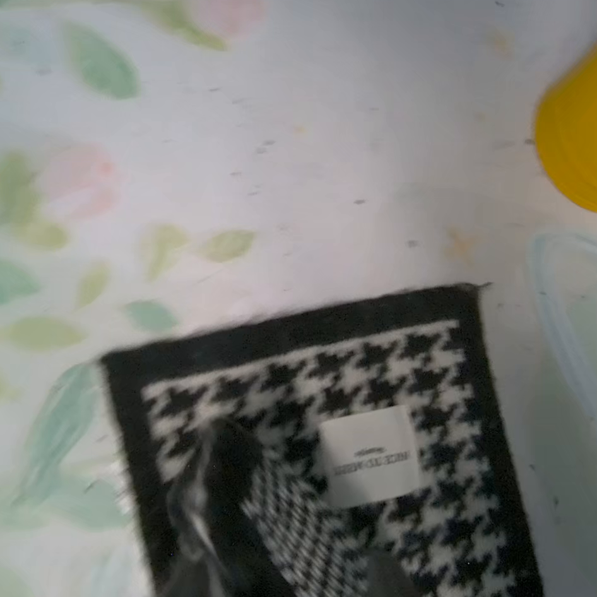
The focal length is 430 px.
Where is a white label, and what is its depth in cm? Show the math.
Pixel: (372, 455)
Endpoints: (323, 467), (417, 447)
Span in pixels = √((417 - 323)² + (467 - 447)²) = 96 px
Real span ≈ 5.1 cm
Distance from the camera = focal length · real span / span in pixels = 430 · 5.1 / 96 = 22.8 cm
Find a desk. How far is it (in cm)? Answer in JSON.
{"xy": [256, 137], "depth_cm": 24.8}
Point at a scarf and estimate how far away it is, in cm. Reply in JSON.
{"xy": [421, 360], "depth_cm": 23.5}
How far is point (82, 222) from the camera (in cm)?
22.6
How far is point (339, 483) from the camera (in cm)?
21.4
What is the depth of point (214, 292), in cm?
23.0
